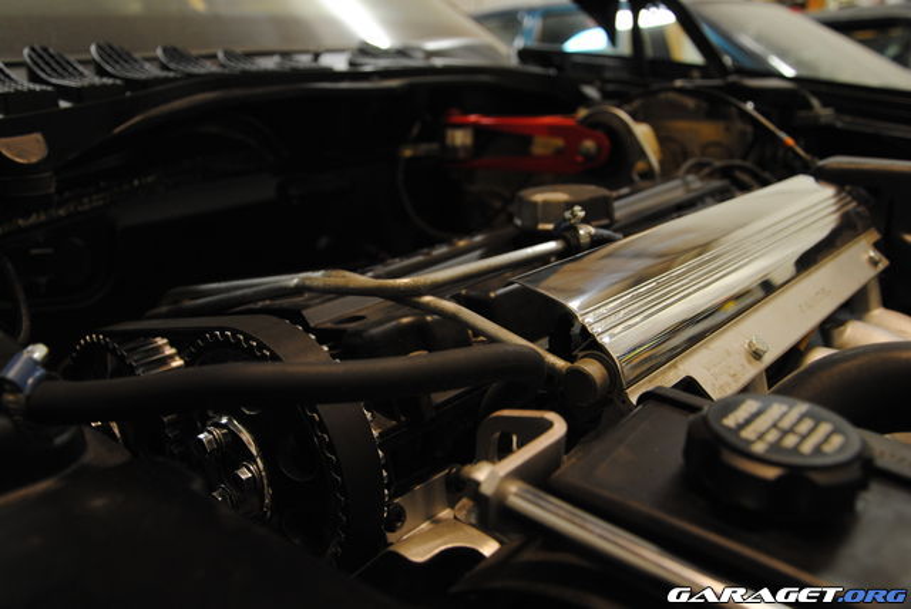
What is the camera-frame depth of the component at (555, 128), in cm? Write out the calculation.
Edge pixels: (449, 127), (598, 129)
Actual span across the view: about 16.4 cm
Apparent span = sqrt((598 - 449)^2 + (129 - 127)^2) = 149 px
Focal length: about 840 px
Depth = focal length * actual span / apparent span = 840 * 16.4 / 149 = 92.5 cm
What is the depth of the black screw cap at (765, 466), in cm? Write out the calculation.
Edge pixels: (686, 438), (867, 477)
Actual span across the view: about 7.0 cm
Apparent span = sqrt((867 - 686)^2 + (477 - 438)^2) = 185 px
Depth = focal length * actual span / apparent span = 840 * 7.0 / 185 = 31.8 cm
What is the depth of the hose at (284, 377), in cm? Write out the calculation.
Edge pixels: (26, 403), (545, 361)
Actual span across the view: about 22.0 cm
Apparent span = sqrt((545 - 26)^2 + (403 - 361)^2) = 521 px
Depth = focal length * actual span / apparent span = 840 * 22.0 / 521 = 35.5 cm
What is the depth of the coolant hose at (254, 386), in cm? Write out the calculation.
Edge pixels: (25, 403), (544, 364)
Actual span across the view: about 21.9 cm
Apparent span = sqrt((544 - 25)^2 + (403 - 364)^2) = 520 px
Depth = focal length * actual span / apparent span = 840 * 21.9 / 520 = 35.4 cm
